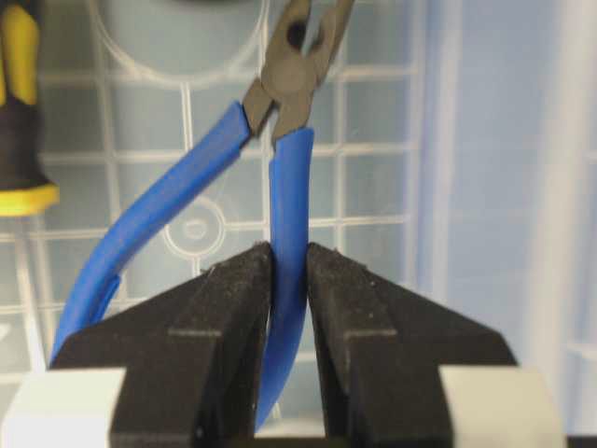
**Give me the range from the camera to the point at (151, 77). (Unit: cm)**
Around 21.0 centimeters

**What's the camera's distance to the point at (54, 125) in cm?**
Around 21.2 centimeters

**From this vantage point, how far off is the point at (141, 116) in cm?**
Around 21.1 centimeters

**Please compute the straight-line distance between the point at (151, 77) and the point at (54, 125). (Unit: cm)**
Around 3.8 centimeters

